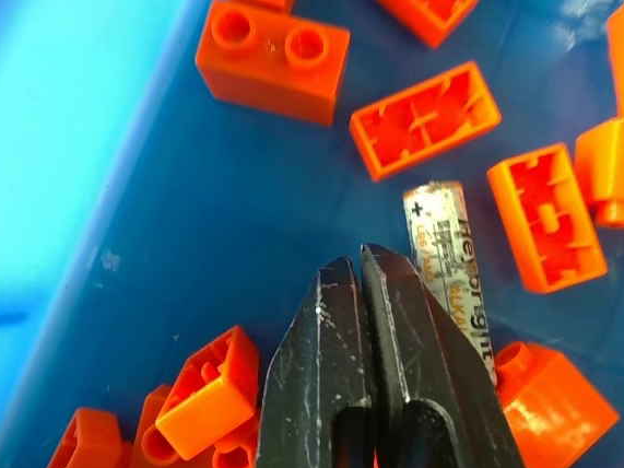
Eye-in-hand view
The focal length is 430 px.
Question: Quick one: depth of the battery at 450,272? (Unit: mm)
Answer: 103 mm

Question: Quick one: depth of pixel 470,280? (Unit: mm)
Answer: 103 mm

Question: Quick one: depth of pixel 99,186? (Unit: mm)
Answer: 110 mm

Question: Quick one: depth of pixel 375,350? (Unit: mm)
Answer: 67 mm

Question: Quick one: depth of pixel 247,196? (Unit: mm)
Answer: 110 mm

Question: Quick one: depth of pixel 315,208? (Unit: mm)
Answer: 110 mm

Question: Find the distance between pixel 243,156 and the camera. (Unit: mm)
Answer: 110 mm

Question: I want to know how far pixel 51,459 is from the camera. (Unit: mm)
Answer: 100 mm

